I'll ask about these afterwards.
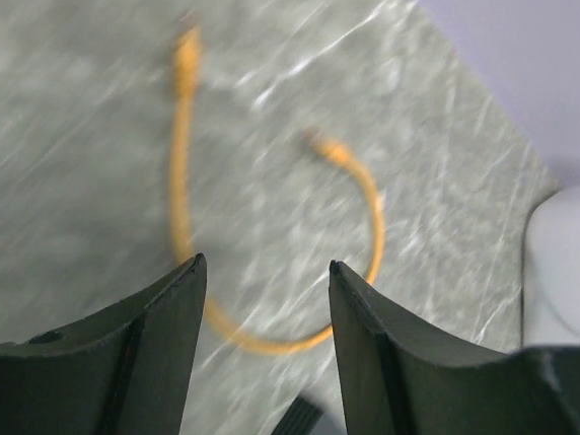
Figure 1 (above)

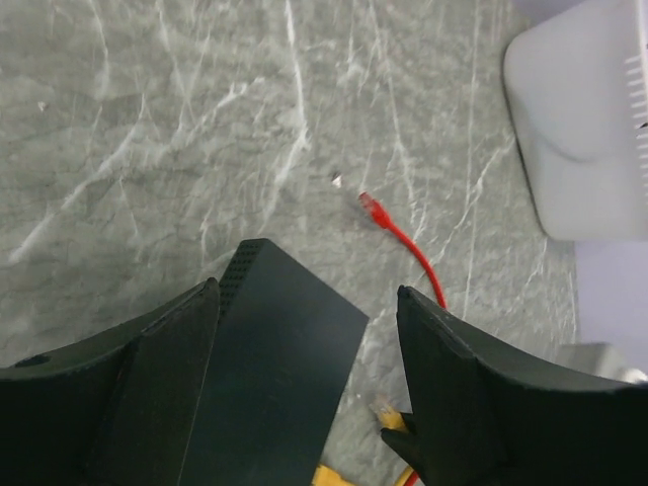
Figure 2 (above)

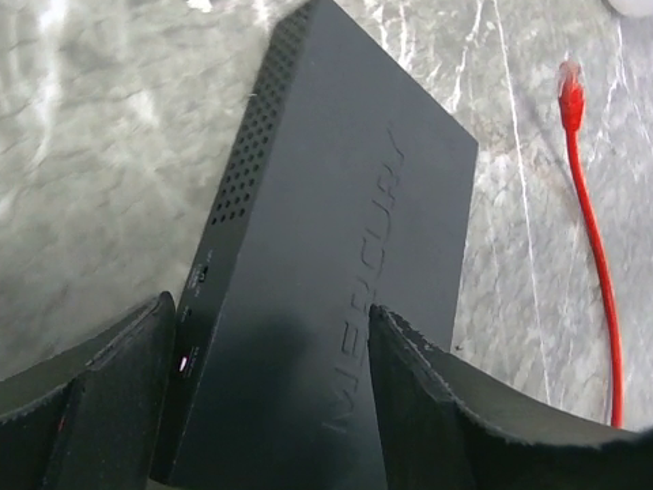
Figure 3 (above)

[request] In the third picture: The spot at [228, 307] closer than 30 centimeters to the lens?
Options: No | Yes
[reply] Yes
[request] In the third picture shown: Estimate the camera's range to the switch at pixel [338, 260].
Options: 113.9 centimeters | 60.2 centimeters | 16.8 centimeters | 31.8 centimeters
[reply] 16.8 centimeters
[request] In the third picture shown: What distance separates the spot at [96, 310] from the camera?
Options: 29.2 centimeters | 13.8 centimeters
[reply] 13.8 centimeters
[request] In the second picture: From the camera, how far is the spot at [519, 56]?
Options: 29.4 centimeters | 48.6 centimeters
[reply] 48.6 centimeters
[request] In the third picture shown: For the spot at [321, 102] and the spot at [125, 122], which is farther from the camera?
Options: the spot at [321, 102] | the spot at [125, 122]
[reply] the spot at [321, 102]
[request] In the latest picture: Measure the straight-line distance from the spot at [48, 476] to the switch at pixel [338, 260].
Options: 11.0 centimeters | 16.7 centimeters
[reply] 11.0 centimeters
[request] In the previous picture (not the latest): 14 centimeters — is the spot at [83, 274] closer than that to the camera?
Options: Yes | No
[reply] No
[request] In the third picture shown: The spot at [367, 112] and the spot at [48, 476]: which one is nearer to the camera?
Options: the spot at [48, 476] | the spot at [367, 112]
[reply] the spot at [48, 476]
